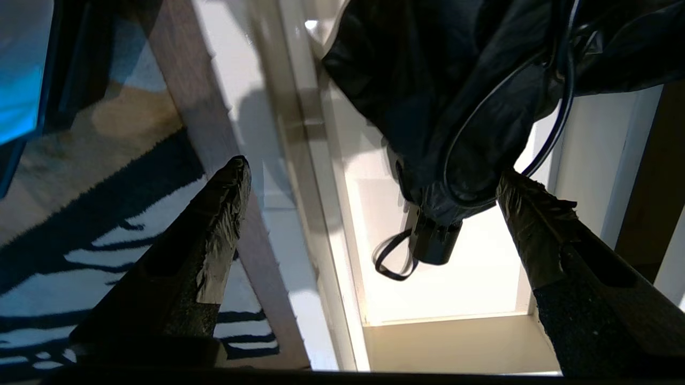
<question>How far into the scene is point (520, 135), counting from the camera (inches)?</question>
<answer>7.4 in</answer>
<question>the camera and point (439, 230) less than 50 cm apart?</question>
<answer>yep</answer>
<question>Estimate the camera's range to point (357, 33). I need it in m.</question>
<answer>0.216 m</answer>
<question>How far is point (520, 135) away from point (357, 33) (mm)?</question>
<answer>115 mm</answer>
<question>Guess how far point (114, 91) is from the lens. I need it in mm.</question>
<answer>551 mm</answer>
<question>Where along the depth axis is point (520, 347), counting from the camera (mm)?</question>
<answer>349 mm</answer>
